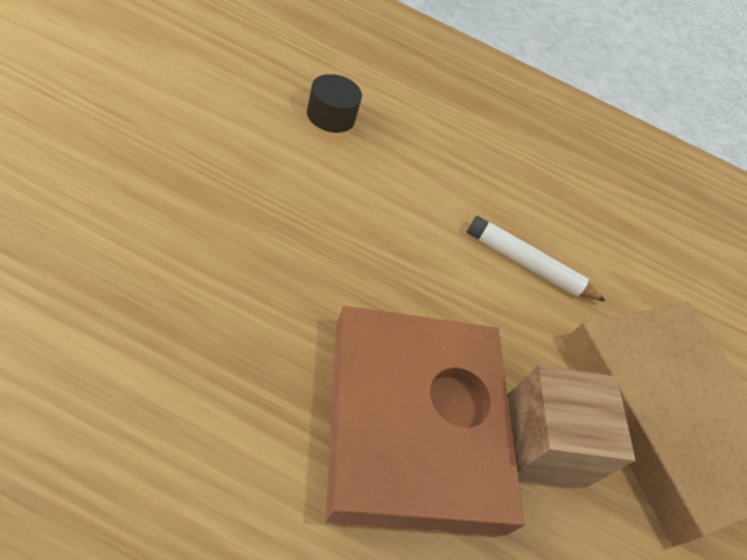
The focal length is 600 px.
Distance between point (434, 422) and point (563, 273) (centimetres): 16 cm
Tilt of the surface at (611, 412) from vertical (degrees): 90°
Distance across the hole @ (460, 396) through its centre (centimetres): 4 cm
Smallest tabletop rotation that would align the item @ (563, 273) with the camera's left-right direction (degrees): 28°
